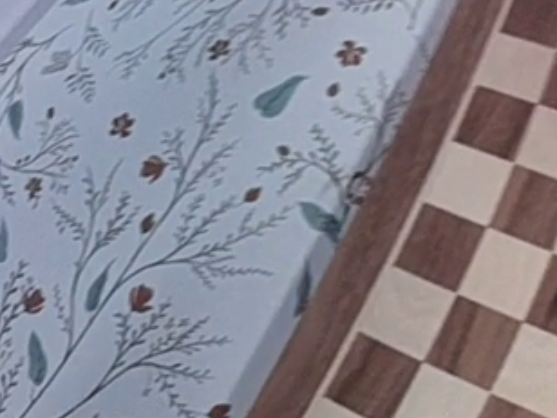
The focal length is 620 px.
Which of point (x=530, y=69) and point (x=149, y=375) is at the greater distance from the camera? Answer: point (x=149, y=375)
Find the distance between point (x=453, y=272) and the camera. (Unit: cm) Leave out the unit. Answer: 24.5
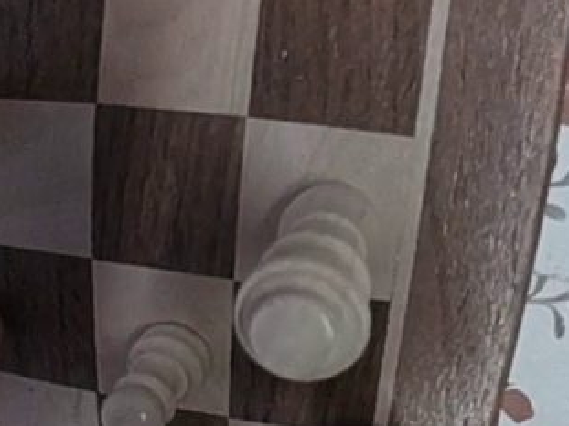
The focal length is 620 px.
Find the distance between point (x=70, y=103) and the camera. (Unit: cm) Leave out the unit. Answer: 11.5
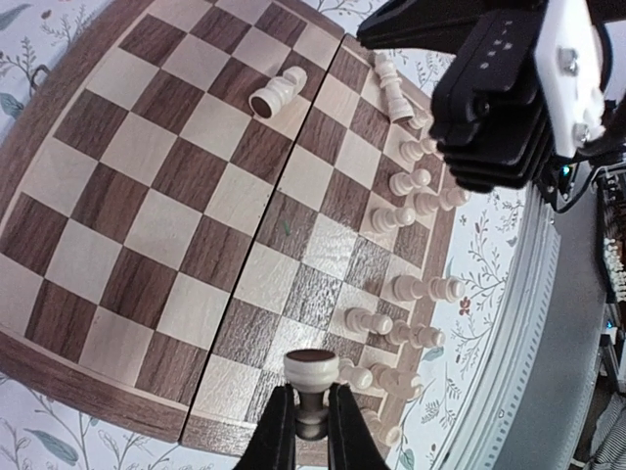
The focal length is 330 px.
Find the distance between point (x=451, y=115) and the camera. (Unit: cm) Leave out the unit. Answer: 6.5
